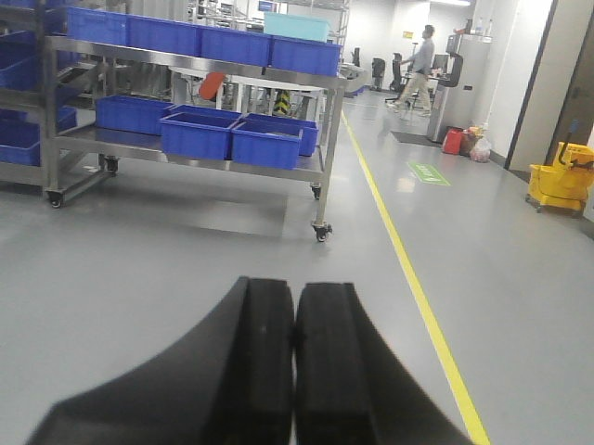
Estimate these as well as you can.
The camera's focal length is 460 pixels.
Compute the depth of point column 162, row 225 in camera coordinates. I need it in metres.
That's 2.389 metres.
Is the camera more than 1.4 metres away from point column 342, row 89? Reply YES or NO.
YES
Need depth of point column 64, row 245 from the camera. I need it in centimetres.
It's 208.6 centimetres away.
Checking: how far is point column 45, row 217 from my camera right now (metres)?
Around 2.334 metres.
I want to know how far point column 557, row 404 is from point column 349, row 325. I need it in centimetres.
Estimated: 186.0 centimetres.
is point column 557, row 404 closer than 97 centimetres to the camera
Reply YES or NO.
NO
